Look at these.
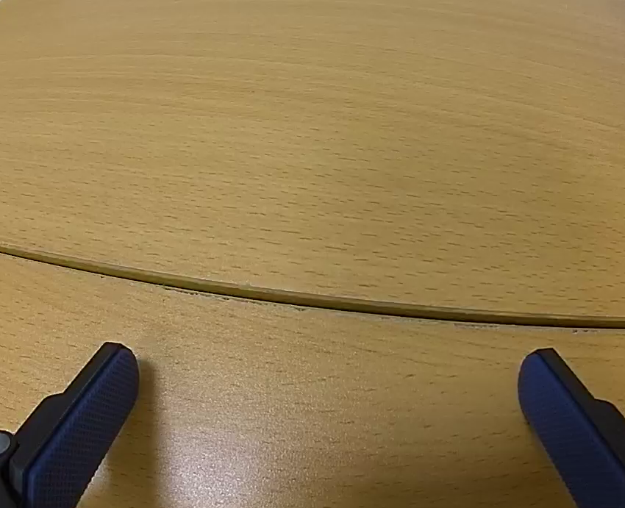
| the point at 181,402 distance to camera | 10.9 cm |
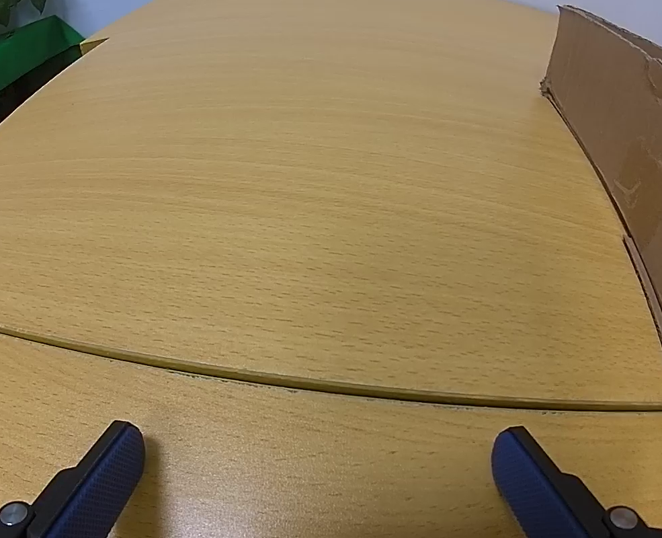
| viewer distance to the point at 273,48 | 29.6 cm |
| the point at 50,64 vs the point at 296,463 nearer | the point at 296,463 |
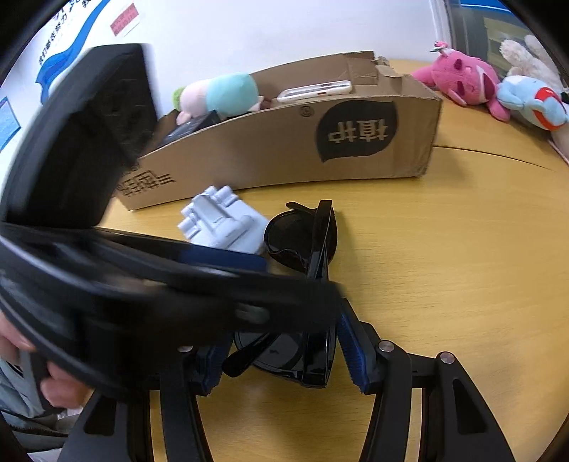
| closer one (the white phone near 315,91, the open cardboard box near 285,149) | the open cardboard box |
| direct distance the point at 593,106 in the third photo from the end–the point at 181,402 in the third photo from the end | 19.4 cm |
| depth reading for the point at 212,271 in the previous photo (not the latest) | 14.2 cm |
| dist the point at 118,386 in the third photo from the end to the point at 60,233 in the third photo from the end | 6.7 cm |
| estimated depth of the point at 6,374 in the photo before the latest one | 11.0 cm |
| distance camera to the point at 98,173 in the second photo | 18.3 cm |
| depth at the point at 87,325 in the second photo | 12.6 cm |
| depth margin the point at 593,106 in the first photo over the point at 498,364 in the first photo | 5.2 cm |
